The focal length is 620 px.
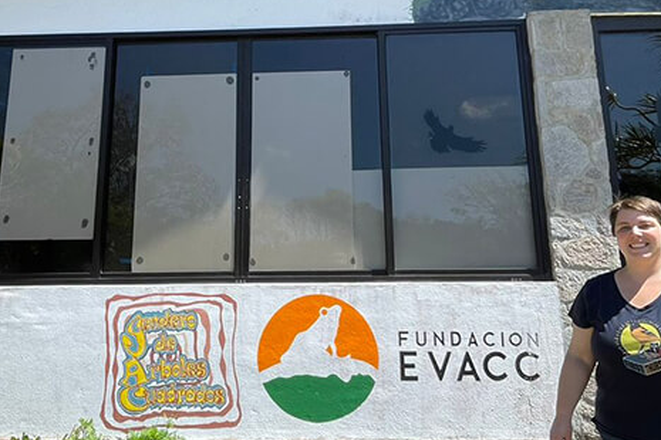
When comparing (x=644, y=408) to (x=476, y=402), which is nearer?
(x=644, y=408)

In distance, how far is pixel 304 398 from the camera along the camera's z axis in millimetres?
3726

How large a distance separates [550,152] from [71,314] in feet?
10.3

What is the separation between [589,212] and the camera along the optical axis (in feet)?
12.7

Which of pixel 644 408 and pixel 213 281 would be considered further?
pixel 213 281

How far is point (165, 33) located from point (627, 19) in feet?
10.1

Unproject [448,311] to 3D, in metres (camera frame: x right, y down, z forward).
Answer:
(0.70, 0.54, 3.78)

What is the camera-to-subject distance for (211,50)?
13.7 ft

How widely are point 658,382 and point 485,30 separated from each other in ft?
8.53

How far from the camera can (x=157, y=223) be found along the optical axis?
396 cm

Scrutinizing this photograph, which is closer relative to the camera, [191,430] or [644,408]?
[644,408]

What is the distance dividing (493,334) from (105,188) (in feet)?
8.56

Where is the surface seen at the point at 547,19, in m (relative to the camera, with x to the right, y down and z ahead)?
(1.41, -1.32, 4.05)

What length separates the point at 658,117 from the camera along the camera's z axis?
4.18m

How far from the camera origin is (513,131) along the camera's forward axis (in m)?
4.04

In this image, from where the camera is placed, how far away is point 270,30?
4.12m

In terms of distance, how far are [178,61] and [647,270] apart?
3112 mm

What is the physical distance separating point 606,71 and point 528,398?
7.17ft

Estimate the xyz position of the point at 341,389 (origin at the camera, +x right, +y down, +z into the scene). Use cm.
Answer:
(6, 99, 373)

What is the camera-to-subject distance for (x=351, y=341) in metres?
3.76

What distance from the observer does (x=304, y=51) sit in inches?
164
